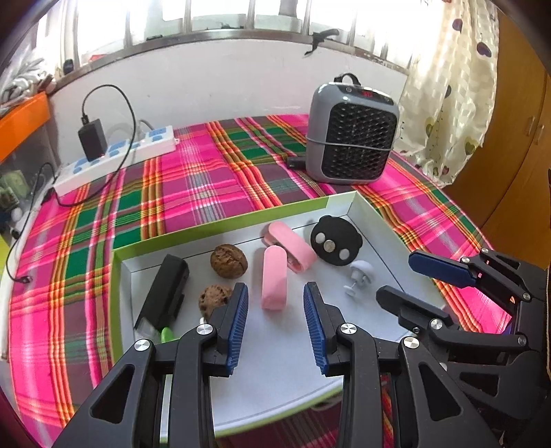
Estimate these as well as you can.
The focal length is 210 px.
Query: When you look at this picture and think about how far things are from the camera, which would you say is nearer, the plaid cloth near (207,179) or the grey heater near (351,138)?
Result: The grey heater sits closer.
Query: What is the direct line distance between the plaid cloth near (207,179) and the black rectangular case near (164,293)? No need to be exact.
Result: ~17 centimeters
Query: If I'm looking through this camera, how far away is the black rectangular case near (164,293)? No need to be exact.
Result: Approximately 13 centimeters.
